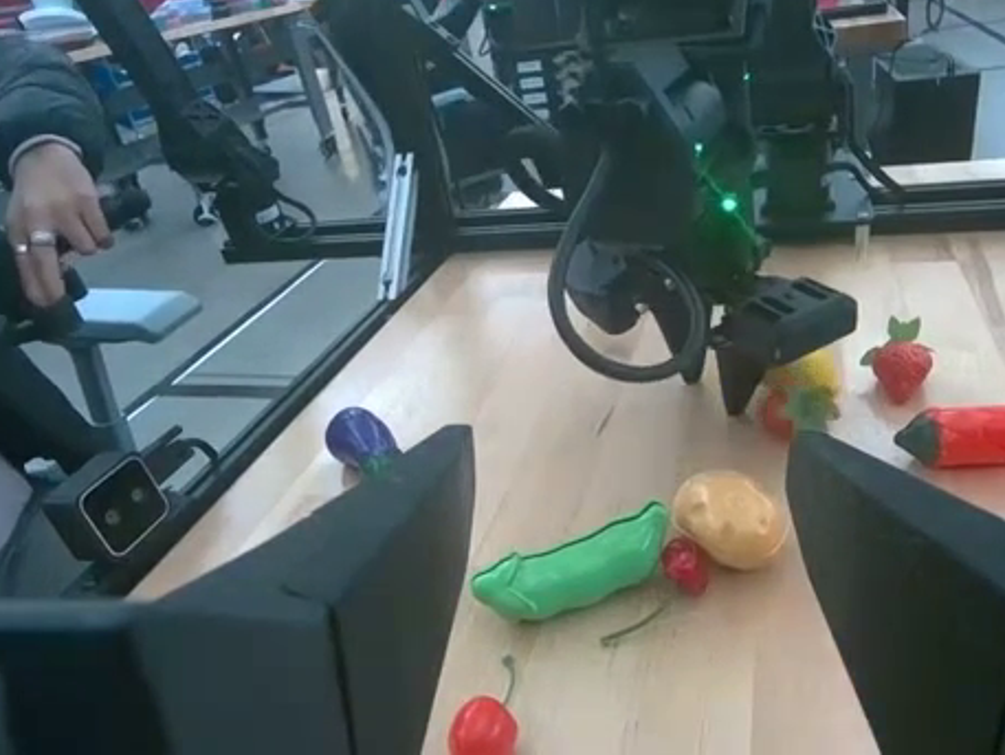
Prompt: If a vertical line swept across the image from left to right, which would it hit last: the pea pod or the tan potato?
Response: The tan potato

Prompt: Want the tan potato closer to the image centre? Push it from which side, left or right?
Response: Right

